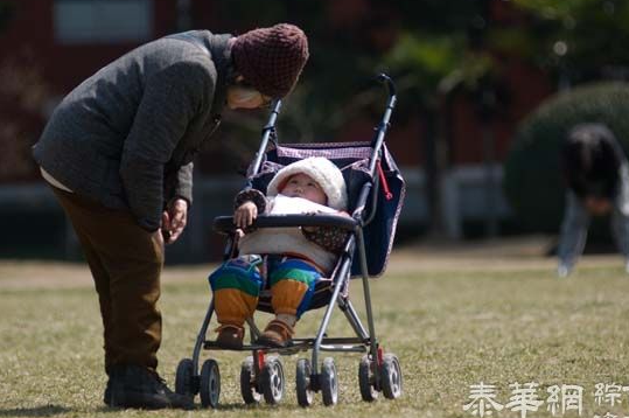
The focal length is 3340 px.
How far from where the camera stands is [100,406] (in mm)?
16481

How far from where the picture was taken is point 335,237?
16.7m

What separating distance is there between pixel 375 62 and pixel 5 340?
1347 inches

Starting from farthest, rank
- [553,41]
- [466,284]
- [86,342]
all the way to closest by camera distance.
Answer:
[553,41], [466,284], [86,342]

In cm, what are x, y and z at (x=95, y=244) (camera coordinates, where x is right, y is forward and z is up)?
(-106, 1617, -17)

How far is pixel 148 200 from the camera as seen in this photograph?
1563cm

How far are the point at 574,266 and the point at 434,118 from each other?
21.1m

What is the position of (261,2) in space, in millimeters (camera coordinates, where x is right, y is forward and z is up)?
(-921, 58600, 3611)

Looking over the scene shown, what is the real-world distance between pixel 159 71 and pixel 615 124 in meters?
32.8

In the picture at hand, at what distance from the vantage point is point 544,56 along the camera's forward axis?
58.0 m

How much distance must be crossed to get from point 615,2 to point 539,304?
1113 inches

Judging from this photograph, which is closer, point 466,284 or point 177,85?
point 177,85

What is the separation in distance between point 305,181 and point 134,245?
160 cm

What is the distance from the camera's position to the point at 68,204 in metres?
16.2

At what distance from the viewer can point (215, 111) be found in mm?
16063

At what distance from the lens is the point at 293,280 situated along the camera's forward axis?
1611 centimetres

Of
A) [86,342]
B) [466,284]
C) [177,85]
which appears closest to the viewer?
[177,85]

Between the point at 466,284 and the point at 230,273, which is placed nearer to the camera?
the point at 230,273

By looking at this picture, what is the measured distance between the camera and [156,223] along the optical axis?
15.9 meters

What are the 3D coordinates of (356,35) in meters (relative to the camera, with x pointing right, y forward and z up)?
(0.76, 60.63, 3.14)

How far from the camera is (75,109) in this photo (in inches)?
622

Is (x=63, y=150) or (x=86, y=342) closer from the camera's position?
(x=63, y=150)

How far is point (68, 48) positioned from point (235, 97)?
49.6 m
